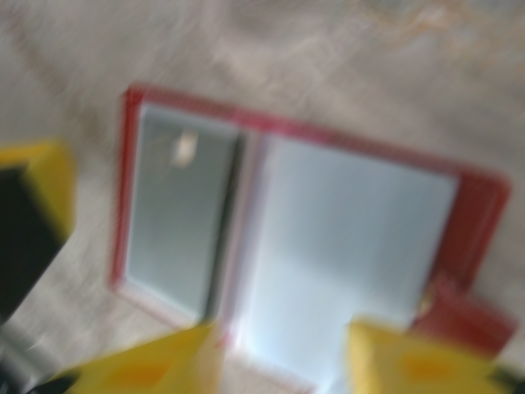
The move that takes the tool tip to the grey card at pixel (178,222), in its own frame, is 5 cm left, 0 cm up and 6 cm forward.
